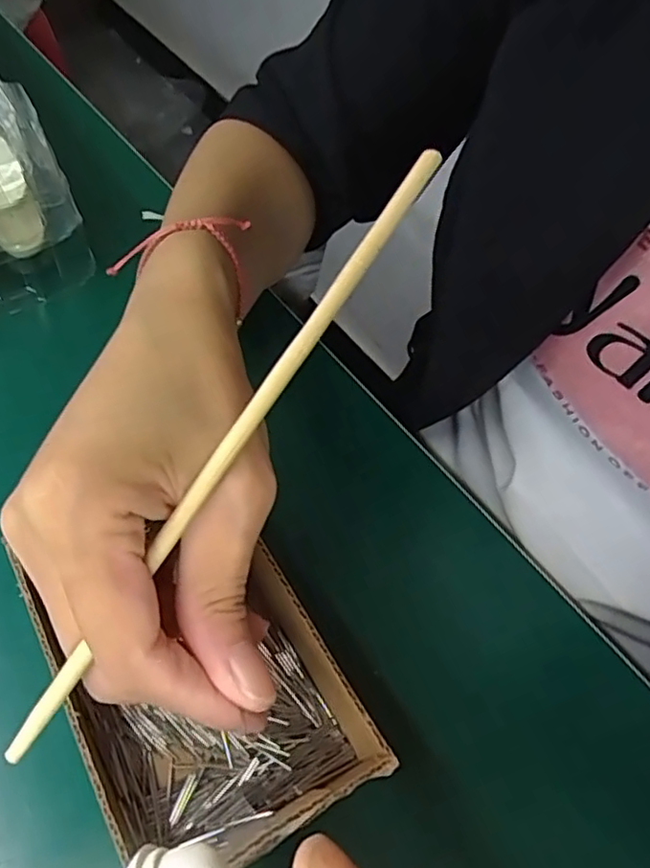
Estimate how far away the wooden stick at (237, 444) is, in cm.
16.0
